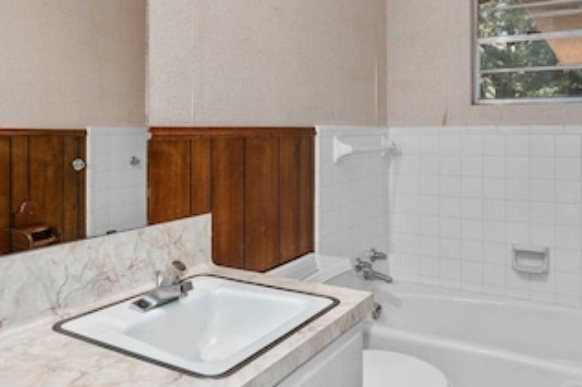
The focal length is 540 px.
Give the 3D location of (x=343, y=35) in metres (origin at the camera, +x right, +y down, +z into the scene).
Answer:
(0.26, -0.79, 2.62)

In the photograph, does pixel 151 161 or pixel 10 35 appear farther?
pixel 151 161

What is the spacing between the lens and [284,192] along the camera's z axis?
7.20 feet

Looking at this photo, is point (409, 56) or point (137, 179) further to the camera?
point (409, 56)

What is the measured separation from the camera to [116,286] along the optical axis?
1422mm

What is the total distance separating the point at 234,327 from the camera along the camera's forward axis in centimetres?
147

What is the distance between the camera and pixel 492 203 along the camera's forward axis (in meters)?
2.96

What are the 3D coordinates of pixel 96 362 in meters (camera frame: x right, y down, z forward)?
(-0.37, 0.31, 1.03)

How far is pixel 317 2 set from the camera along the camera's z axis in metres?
2.37

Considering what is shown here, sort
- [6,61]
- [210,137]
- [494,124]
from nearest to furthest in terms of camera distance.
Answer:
[6,61]
[210,137]
[494,124]

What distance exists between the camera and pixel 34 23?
118 cm

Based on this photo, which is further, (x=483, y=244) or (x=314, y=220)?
(x=483, y=244)

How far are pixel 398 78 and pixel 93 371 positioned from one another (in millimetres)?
2545

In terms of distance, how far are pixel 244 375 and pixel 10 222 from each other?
0.63 metres

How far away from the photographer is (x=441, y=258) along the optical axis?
3118 millimetres

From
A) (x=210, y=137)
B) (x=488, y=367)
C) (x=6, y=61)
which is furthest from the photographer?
(x=488, y=367)

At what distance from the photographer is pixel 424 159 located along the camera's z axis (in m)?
3.09

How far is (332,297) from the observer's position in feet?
4.60

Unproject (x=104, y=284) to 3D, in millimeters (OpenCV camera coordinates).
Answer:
(-481, 228, 1383)

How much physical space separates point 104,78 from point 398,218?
2188 mm

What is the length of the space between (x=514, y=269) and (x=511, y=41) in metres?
1.22

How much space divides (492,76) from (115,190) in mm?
2295

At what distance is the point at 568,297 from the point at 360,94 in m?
1.46
